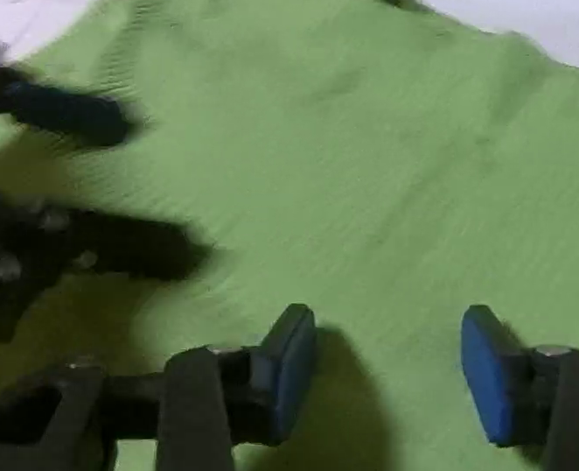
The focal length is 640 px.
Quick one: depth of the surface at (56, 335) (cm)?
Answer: Approx. 19.4 centimeters
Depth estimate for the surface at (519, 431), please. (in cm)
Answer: Approx. 9.9 centimeters
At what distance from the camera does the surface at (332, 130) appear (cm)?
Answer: Approx. 23.6 centimeters
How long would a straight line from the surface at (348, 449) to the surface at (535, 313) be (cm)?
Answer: Approx. 6.2 centimeters
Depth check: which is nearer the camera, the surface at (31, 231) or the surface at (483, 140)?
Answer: The surface at (31, 231)
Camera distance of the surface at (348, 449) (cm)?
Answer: Approx. 15.3 centimeters
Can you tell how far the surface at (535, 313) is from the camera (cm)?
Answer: Approx. 16.6 centimeters
